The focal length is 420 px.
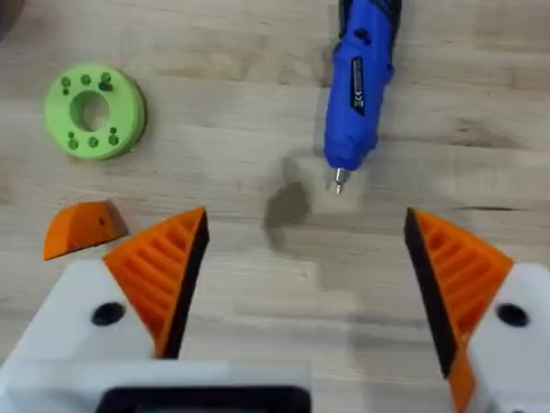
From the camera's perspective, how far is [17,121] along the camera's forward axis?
429 mm

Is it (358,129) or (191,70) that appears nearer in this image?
(358,129)

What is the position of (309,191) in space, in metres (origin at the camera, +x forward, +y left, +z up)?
(0.409, -0.034, 0.015)

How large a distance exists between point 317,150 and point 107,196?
0.213 m

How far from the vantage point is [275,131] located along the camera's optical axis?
40.8cm

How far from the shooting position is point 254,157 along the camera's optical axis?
411 millimetres

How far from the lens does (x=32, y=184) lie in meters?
0.433

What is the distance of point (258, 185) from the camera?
16.27 inches

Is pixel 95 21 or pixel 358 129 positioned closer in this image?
pixel 358 129

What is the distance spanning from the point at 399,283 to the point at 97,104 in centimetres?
34.2

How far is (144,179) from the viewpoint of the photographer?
423mm

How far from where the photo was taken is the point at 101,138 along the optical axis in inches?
15.83

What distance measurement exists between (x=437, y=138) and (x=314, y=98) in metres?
0.125

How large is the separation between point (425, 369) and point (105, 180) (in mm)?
369

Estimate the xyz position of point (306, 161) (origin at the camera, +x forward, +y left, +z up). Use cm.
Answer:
(40.7, -3.1, 4.4)

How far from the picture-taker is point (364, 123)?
0.358m

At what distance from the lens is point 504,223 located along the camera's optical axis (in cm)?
39.4

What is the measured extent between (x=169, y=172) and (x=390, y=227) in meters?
0.224

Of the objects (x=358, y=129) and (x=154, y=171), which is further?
(x=154, y=171)

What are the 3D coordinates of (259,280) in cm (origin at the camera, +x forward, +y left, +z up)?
(42.0, 1.5, -7.4)

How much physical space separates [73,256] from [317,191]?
0.253m
